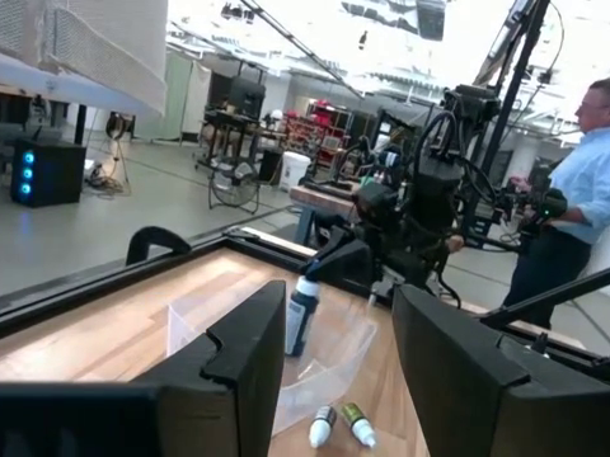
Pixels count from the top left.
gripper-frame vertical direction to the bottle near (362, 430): down
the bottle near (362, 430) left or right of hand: right
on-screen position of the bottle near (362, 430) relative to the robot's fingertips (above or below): below
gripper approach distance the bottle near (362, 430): 9 in
